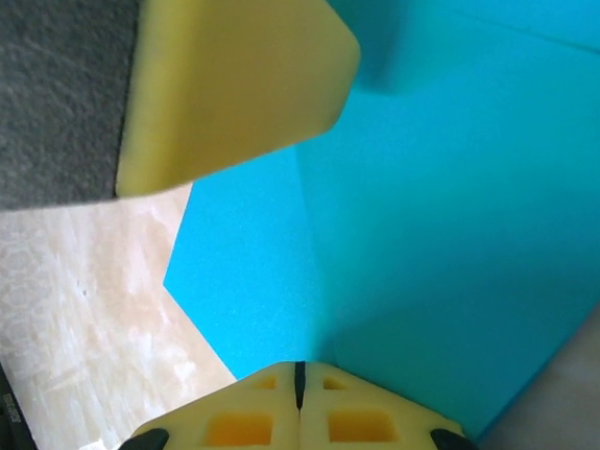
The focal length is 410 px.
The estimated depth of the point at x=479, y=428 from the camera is 6.8 cm.
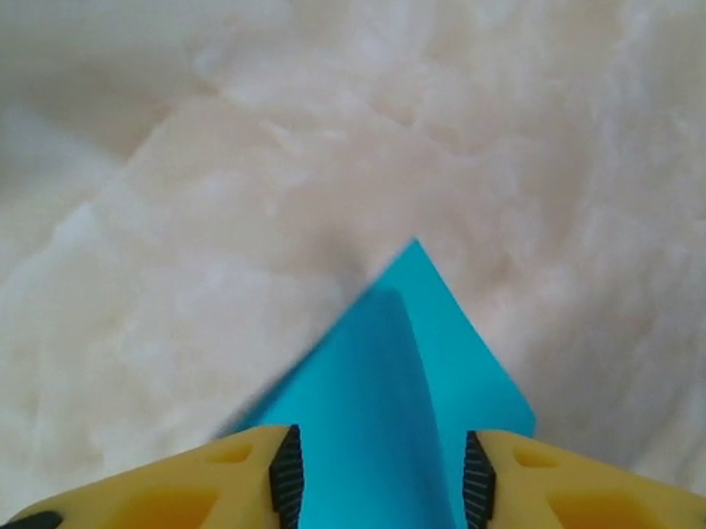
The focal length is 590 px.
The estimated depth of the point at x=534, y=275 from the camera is 23.7 cm.
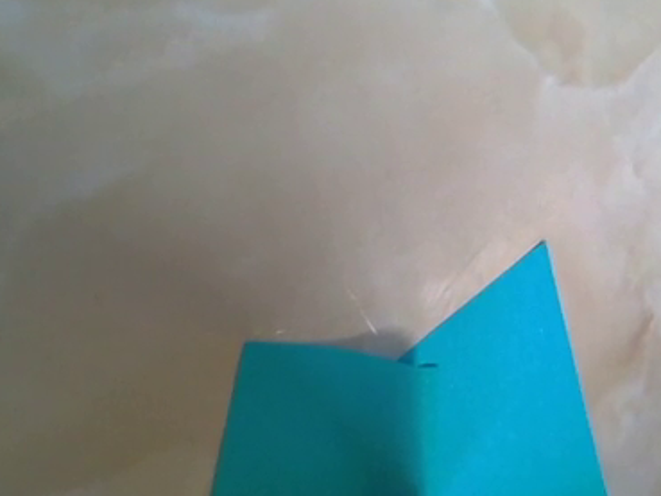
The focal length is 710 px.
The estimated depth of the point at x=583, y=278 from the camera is 10.4 cm.
